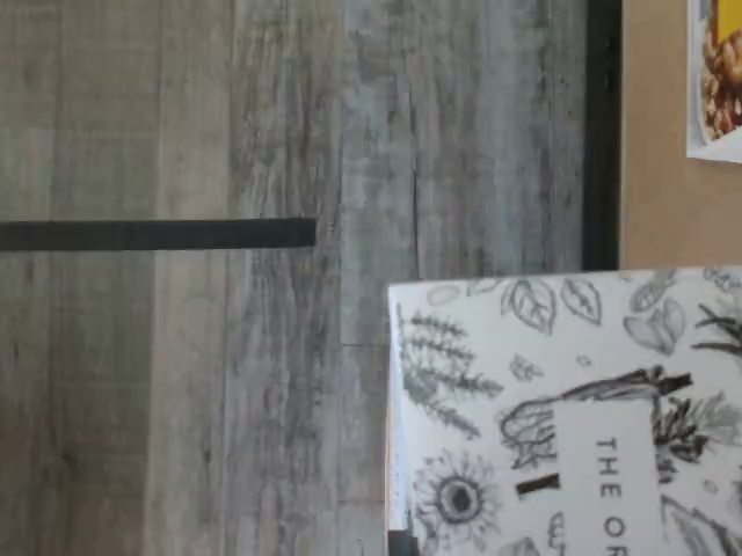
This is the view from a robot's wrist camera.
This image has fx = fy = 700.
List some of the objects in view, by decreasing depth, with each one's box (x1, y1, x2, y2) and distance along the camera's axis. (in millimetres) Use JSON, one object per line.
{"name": "black metal bar", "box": [0, 218, 315, 251], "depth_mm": 443}
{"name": "book with food photo", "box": [686, 0, 742, 163], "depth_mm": 332}

